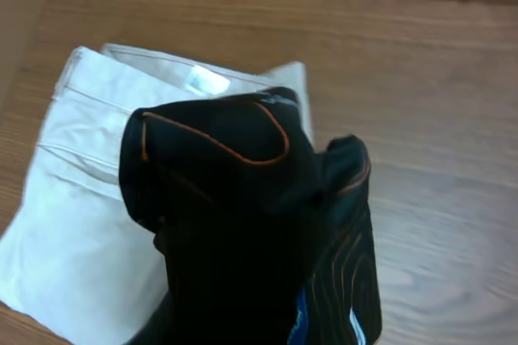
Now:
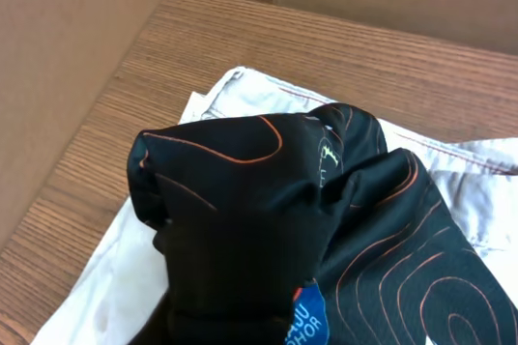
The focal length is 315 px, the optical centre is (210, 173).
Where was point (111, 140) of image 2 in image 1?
[27, 120]
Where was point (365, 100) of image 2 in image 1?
[209, 51]
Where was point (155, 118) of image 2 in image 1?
hidden
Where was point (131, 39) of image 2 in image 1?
[30, 32]
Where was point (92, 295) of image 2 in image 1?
[15, 230]
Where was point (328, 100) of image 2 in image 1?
[174, 57]
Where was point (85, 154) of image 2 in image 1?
[9, 134]
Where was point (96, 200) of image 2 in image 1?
[22, 168]
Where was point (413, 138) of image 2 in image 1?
[233, 76]
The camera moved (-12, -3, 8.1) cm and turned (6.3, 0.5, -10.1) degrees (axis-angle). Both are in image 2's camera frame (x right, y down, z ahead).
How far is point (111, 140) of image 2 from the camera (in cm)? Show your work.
Match in image 1: (27, 120)
Lens distortion: small
Without the rotation = (27, 120) rotated by (-6.3, -0.5, 10.1) degrees = (36, 124)
Shift in x = 36 − 111 = -75 px
Pixels from centre = 36 − 210 = -174 px
Depth = (focal length × move right − pixels from centre × move ahead) ÷ shift = (315 × (-12) − (-174) × 8.1) ÷ (-75) = (-3780 − (-1409.4)) ÷ (-75) = -2370.6 ÷ (-75) = 31.6 cm
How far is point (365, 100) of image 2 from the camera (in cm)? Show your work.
Match in image 1: (209, 51)
Lens distortion: small
Without the rotation = (209, 51) rotated by (-6.3, -0.5, 10.1) degrees = (224, 91)
Shift in x = 224 − 365 = -141 px
Pixels from centre = 224 − 210 = 14 px
Depth = (focal length × move right − pixels from centre × move ahead) ÷ shift = (315 × (-12) − 14 × 8.1) ÷ (-141) = (-3780 − 113.4) ÷ (-141) = -3893.4 ÷ (-141) = 27.6 cm
